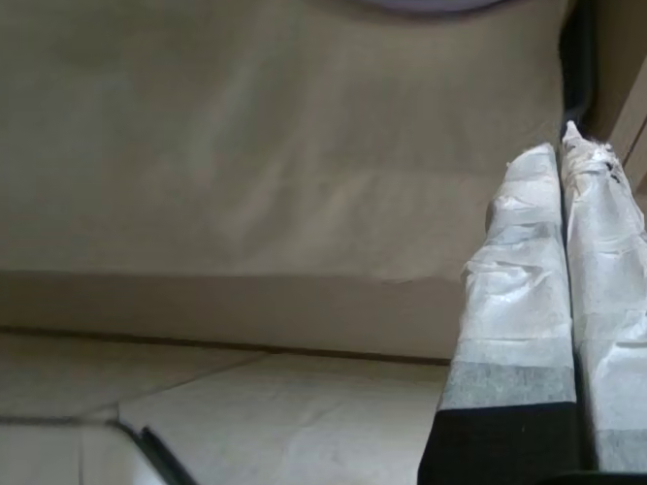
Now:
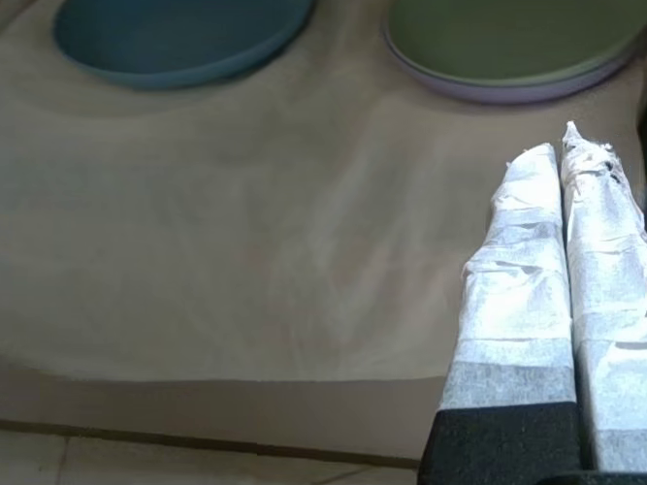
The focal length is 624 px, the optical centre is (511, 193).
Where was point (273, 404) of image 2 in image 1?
[161, 301]
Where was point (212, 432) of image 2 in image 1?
[96, 324]
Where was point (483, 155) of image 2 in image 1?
[390, 74]
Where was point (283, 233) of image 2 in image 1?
[156, 148]
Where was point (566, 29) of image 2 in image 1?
out of view
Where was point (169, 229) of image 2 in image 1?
[12, 136]
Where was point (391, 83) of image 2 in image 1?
out of view
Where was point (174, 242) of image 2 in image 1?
[20, 151]
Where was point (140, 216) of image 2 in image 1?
out of view
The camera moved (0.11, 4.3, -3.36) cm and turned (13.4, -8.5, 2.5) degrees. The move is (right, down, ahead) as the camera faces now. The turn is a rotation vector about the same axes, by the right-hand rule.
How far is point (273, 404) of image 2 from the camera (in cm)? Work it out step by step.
Match in image 1: (161, 301)
Lens distortion: small
With the camera's turn undone = (161, 301) rotated by (-13.4, 8.5, -2.5) degrees = (263, 461)
Shift in y = 461 − 404 = 57 px
Pixels from centre = 461 − 193 = 268 px
Depth = (focal length × move down − pixels from centre × move ahead) / shift = (624 × 4.3 − 268 × (-3.36)) / 57 = (2683.2 − (-900.48)) / 57 = 3583.68 / 57 = 62.9 cm
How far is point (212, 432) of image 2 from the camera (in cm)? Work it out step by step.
Match in image 1: (96, 324)
Lens distortion: small
With the camera's turn undone = (96, 324) rotated by (-13.4, 8.5, -2.5) degrees = (201, 485)
Shift in y = 485 − 432 = 53 px
Pixels from centre = 485 − 193 = 292 px
Depth = (focal length × move down − pixels from centre × move ahead) / shift = (624 × 4.3 − 292 × (-3.36)) / 53 = (2683.2 − (-981.12)) / 53 = 3664.32 / 53 = 69.1 cm
